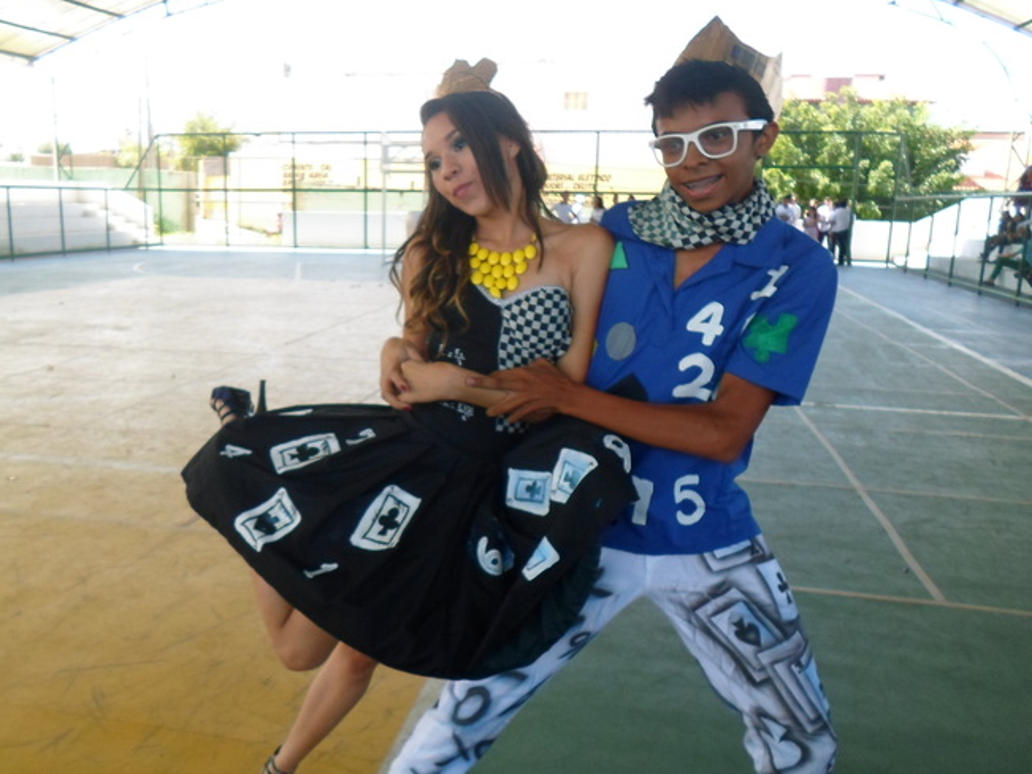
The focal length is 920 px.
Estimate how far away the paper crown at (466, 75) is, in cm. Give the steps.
Edge pixels: (440, 80), (497, 71)
Actual span ≈ 11.0 cm
Span in pixels = √((497 − 440)² + (80 − 71)²) = 58 px
Distance = focal length × actual span ÷ span in pixels = 920 × 11.0 ÷ 58 = 174.5 cm
